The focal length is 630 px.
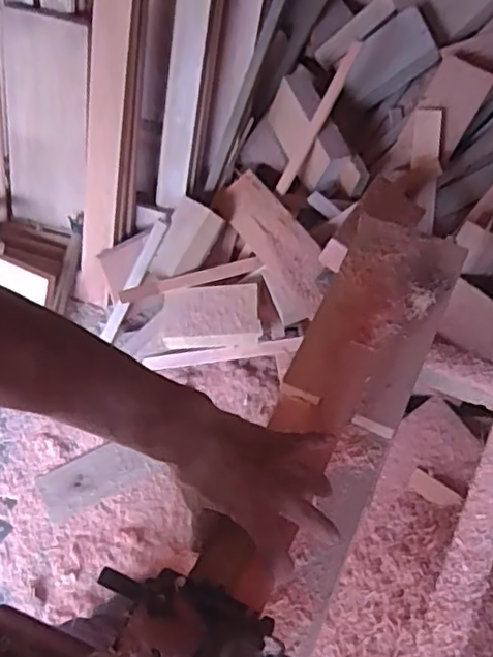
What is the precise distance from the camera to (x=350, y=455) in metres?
0.703

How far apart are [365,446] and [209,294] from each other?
2.483 ft

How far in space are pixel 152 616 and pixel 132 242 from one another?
3.513 feet

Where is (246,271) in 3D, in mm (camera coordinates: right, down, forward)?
(-3, -114, 1443)

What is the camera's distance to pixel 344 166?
1475 mm

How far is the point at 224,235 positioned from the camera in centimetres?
149.1

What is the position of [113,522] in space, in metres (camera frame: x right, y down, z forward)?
(-0.284, 0.416, 1.273)

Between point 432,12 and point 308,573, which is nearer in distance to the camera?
point 308,573

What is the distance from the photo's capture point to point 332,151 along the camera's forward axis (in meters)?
1.462

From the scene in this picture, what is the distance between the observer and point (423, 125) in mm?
1490

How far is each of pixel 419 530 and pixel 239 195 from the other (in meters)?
0.832

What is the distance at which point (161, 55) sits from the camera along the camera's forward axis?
1.508m

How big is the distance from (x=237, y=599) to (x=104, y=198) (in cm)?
113.2

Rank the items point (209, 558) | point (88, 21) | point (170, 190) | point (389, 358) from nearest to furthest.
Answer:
point (209, 558), point (389, 358), point (88, 21), point (170, 190)

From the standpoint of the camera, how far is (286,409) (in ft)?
2.370

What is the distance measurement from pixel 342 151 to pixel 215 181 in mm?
304

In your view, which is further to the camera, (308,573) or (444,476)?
(444,476)

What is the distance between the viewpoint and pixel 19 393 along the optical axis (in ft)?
1.291

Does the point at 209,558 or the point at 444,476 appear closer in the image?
the point at 209,558

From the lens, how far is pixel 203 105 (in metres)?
1.530

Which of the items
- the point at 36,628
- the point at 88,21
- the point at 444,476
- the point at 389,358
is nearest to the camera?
the point at 36,628

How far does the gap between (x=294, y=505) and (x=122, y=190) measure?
3.579ft

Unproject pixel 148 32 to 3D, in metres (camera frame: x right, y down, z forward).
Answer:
(-0.218, -0.622, 1.484)
